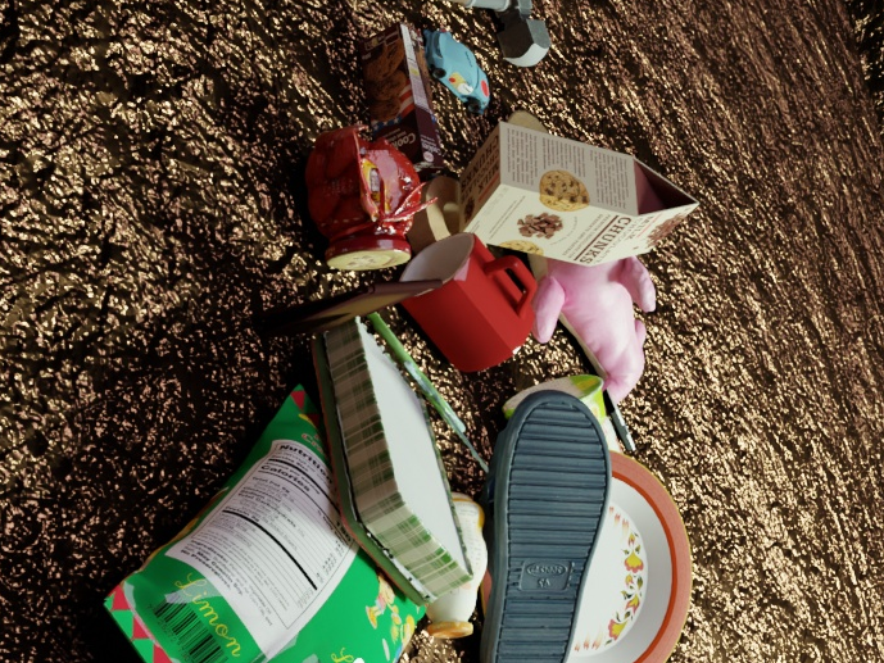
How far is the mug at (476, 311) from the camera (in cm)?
104.1
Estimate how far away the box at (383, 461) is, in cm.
85.1
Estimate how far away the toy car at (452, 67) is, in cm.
123.7
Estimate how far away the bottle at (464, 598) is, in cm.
93.2
